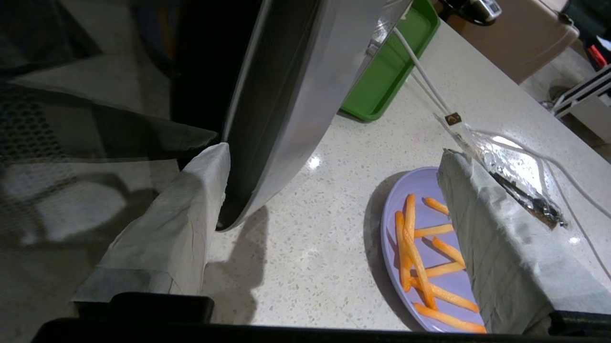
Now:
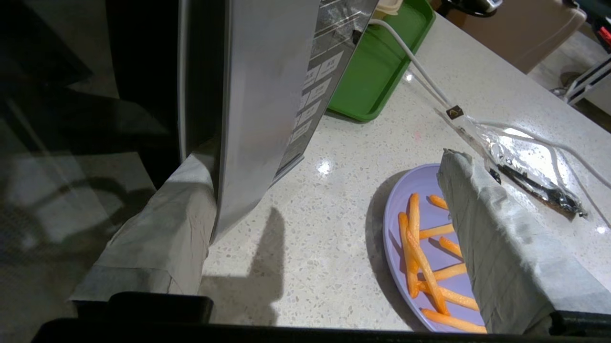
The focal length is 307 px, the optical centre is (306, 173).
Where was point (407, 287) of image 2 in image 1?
[400, 282]
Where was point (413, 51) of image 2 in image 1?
[417, 56]
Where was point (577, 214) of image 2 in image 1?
[558, 224]
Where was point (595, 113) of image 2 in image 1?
[578, 128]
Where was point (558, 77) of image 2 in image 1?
[547, 90]
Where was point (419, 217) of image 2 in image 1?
[415, 217]
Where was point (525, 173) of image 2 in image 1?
[514, 182]
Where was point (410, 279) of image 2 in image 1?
[403, 274]
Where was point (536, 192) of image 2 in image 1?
[523, 200]
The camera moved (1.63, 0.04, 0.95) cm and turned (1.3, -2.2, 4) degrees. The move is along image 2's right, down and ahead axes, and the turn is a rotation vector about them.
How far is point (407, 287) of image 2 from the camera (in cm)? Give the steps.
Same point in image 1: (400, 282)
Lens distortion: small
With the camera's turn undone = (400, 282) rotated by (-1.3, 2.2, -4) degrees = (422, 284)
Parallax in x = 422 − 407 = 15 px
Pixels from centre = 422 − 306 = 116 px
Depth = (focal length × move right − pixels from centre × move ahead) / parallax = (307 × 1.63 − 116 × 0.95) / 15 = (500.41 − 110.2) / 15 = 390.21 / 15 = 26.0 cm
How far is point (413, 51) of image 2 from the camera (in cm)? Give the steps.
Same point in image 1: (417, 56)
Lens distortion: small
With the camera's turn undone = (417, 56) rotated by (-1.3, 2.2, -4) degrees = (421, 54)
Parallax in x = 421 − 413 = 8 px, too small to triangulate
Depth ≈ 45.2 cm
